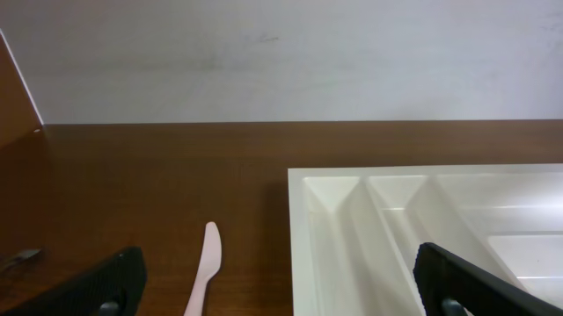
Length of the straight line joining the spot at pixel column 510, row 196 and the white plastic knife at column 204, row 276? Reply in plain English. Straight-line distance, the spot at pixel column 510, row 196 to the white plastic knife at column 204, row 276: 38.6 cm.
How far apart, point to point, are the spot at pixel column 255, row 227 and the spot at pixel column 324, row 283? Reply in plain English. Straight-line distance, the spot at pixel column 255, row 227 to the spot at pixel column 324, row 283: 10.4 cm.
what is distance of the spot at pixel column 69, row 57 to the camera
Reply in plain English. From the look of it, the spot at pixel column 69, row 57 is 55.6 cm from the camera.
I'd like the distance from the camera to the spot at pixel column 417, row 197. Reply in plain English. The spot at pixel column 417, row 197 appears at a camera distance of 35.7 cm.
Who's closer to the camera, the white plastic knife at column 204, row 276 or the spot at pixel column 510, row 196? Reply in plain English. Checking the white plastic knife at column 204, row 276 against the spot at pixel column 510, row 196, the one with less depth is the white plastic knife at column 204, row 276.
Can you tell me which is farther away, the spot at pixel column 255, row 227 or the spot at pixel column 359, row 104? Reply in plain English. Between the spot at pixel column 255, row 227 and the spot at pixel column 359, row 104, the object deeper in the scene is the spot at pixel column 359, row 104.
